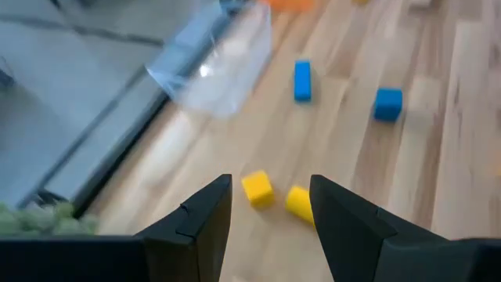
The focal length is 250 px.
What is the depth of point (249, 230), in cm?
30.0
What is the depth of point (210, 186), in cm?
9.2
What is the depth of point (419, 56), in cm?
39.6
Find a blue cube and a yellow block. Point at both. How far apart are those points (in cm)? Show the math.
Blue cube: pixel (388, 102), depth: about 32.6 cm
Yellow block: pixel (256, 184), depth: about 29.8 cm
Offset in the image plane: about 19.9 cm
Depth offset = 32.6 - 29.8 = 2.8 cm
Total distance = sqrt(offset in the image plane^2 + depth offset^2) = sqrt(19.9^2 + 2.8^2) = 20.1 cm
